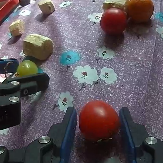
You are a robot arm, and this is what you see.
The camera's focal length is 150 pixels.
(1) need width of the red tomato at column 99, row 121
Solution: 2.9 centimetres
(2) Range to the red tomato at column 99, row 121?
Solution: About 10.1 centimetres from the camera.
